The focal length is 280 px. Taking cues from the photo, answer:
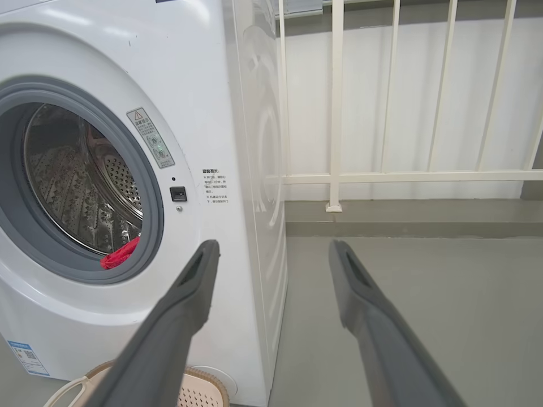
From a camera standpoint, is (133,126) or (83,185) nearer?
(133,126)

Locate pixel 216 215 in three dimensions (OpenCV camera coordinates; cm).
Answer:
(-7.1, 1.6, 36.8)

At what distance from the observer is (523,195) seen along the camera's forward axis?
115.8 centimetres

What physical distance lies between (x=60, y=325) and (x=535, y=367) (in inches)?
36.62

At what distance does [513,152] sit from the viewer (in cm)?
111.0

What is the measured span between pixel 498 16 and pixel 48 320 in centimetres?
153.9

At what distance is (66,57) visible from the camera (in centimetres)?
33.4

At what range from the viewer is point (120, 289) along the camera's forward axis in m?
0.445

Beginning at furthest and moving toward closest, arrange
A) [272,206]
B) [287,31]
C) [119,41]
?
1. [287,31]
2. [272,206]
3. [119,41]

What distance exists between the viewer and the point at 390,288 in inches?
32.74

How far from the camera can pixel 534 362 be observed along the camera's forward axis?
21.22 inches

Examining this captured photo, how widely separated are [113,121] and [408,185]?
46.19 inches

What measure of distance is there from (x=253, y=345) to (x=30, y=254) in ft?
1.376

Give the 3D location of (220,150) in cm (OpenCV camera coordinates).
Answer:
(-5.9, -6.2, 33.7)

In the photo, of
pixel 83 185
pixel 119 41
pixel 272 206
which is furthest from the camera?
pixel 83 185

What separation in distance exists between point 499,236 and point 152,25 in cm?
123.9

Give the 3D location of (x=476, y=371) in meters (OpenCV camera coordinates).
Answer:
(0.422, 0.345, 0.543)

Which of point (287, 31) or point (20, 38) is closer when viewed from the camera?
point (20, 38)

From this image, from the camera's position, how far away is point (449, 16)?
0.969m

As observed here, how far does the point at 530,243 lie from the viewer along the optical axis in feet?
3.127

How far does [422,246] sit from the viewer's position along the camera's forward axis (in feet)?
3.353

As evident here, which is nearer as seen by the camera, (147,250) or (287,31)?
(147,250)

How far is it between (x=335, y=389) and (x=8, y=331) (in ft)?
2.256
